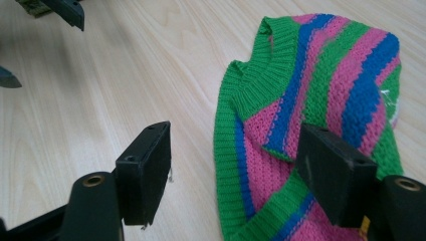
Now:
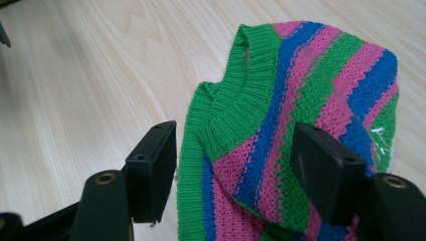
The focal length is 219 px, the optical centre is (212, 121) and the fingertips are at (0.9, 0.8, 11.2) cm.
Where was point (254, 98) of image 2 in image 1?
[279, 70]
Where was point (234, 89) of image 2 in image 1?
[260, 66]
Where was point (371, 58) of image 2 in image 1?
[376, 39]
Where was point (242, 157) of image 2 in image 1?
[270, 115]
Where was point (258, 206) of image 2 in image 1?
[286, 149]
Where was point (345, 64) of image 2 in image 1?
[354, 44]
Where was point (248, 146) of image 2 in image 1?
[275, 107]
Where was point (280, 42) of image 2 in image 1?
[299, 28]
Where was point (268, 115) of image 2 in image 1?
[291, 82]
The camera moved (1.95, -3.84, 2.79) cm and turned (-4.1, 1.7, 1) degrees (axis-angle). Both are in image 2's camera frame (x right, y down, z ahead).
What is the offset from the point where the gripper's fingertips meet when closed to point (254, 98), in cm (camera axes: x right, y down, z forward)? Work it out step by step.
In image 1: (279, 70)
Lens distortion: small
Without the rotation = (279, 70) rotated by (4.1, -1.7, -1) degrees = (272, 53)
Parallax in y = 53 - 98 = -45 px
Pixels from centre = 53 - 121 = -68 px
Depth = (focal length * move down - pixels from centre * move ahead) / parallax = (219 * (-3.84) - (-68) * 2.79) / (-45) = (-840.96 - (-189.72)) / (-45) = -651.24 / (-45) = 14.5 cm
Right of the camera = (x - centre x) * depth / focal length = (254 - 212) * 14.5 / 219 = 2.8 cm
Down from the camera = (y - centre y) * depth / focal length = (98 - 121) * 14.5 / 219 = -1.5 cm
From the fingertips = (right, down, depth) - fingertips = (2.8, -1.5, 14.5) - (0.9, 0.8, 11.2) = (1.9, -2.3, 3.3) cm
If I closed now, would that point be between the fingertips? no
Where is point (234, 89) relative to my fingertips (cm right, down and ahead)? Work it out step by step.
In image 1: (260, 66)
Lens distortion: small
Without the rotation = (260, 66) rotated by (4.1, -1.7, -1) degrees = (253, 49)
Parallax in y = 49 - 89 = -40 px
Pixels from centre = 49 - 121 = -72 px
Depth = (focal length * move down - pixels from centre * move ahead) / parallax = (219 * (-3.84) - (-72) * 2.79) / (-40) = (-840.96 - (-200.88)) / (-40) = -640.08 / (-40) = 16.0 cm
Right of the camera = (x - centre x) * depth / focal length = (234 - 212) * 16.0 / 219 = 1.6 cm
Down from the camera = (y - centre y) * depth / focal length = (89 - 121) * 16.0 / 219 = -2.3 cm
From the fingertips = (right, down, depth) - fingertips = (1.6, -2.3, 16.0) - (0.9, 0.8, 11.2) = (0.7, -3.1, 4.8) cm
If I closed now, would that point be between the fingertips? no
